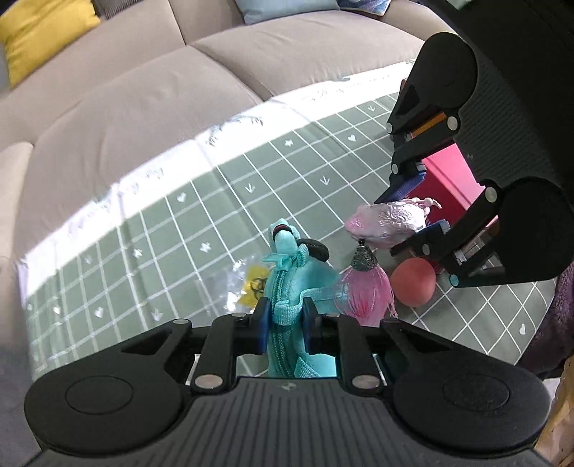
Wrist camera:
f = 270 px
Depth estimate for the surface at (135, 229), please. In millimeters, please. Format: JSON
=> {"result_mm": 353}
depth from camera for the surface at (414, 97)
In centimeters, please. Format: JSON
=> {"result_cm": 12.5}
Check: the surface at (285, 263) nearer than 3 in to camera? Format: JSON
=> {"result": false}
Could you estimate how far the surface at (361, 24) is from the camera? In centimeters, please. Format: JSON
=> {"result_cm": 69.1}
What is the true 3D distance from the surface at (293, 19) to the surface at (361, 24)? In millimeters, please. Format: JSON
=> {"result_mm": 240}
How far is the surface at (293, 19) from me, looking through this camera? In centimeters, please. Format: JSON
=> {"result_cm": 71.1}
